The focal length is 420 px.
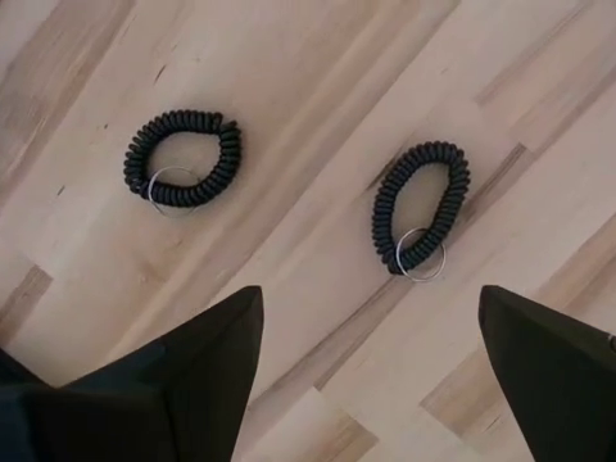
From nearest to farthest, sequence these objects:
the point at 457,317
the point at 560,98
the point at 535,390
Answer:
the point at 535,390, the point at 560,98, the point at 457,317

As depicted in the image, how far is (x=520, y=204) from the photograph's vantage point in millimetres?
182

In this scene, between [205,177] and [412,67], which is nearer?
[412,67]

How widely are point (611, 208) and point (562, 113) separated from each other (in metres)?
0.048

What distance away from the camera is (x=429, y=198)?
0.616 ft

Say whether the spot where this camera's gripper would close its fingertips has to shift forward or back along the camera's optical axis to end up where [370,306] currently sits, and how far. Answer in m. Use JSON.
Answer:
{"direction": "forward", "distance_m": 0.093}

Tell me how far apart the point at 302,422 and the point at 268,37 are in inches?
7.52

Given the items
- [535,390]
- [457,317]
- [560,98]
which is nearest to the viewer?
[535,390]

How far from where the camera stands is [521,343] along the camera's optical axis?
0.084 m

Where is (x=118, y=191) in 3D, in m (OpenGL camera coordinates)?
(-0.093, 0.019, -0.212)

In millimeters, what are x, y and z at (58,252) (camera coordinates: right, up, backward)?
(-129, -11, -224)

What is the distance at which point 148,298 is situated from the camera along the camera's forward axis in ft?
0.723

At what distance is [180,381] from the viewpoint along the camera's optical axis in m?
0.063

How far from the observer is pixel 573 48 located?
6.59 inches

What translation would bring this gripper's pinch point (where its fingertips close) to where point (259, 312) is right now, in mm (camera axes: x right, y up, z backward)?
(-30, 0, 4)

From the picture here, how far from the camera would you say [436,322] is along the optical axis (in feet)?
0.648

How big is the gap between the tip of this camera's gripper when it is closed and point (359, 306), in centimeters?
9.6

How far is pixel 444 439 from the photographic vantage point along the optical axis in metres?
0.208

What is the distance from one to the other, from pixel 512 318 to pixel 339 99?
0.131m

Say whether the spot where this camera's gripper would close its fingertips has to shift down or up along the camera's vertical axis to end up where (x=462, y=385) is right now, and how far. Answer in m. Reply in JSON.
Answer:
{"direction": "down", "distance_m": 0.057}

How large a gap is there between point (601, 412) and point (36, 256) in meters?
0.251

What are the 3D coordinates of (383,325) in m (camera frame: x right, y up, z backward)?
(0.037, -0.046, -0.202)

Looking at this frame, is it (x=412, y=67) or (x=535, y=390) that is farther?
(x=412, y=67)

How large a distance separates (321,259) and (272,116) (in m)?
0.071

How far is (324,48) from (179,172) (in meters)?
0.089

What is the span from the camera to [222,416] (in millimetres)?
80

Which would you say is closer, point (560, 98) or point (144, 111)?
point (560, 98)
